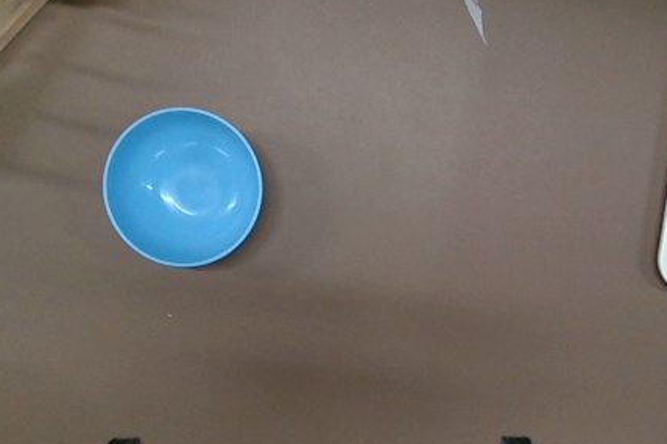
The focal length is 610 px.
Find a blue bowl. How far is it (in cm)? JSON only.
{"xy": [181, 172], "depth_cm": 54.3}
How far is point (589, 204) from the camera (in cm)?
56.4
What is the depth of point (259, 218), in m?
0.562
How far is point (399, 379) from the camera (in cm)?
57.2
